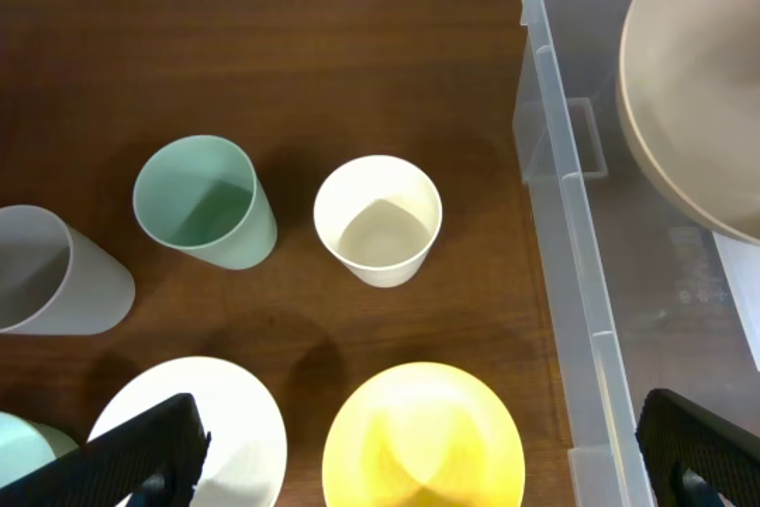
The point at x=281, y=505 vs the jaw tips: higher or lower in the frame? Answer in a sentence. The point at x=281, y=505 is lower in the frame.
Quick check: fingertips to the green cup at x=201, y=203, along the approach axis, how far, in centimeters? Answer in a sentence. The approach-axis offset between the TCP and the green cup at x=201, y=203 is 25.1 centimeters.
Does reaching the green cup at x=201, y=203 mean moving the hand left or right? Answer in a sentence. To line up with the green cup at x=201, y=203, the gripper must shift left.
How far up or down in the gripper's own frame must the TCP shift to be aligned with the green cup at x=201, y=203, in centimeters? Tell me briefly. Go 4.3 centimeters down.
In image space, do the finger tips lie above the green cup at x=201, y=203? No.
